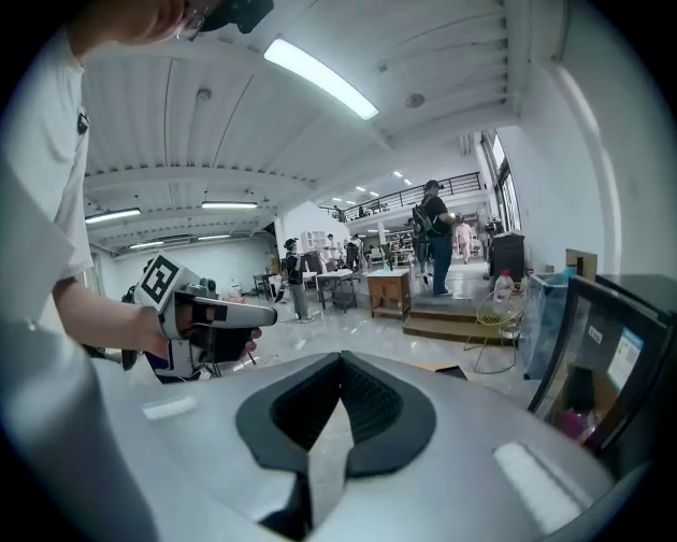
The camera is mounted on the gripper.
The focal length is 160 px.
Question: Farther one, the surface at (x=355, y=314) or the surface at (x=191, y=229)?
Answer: surface at (x=191, y=229)

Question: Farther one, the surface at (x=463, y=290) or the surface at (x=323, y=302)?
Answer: surface at (x=323, y=302)

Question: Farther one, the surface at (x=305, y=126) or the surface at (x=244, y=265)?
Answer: surface at (x=244, y=265)

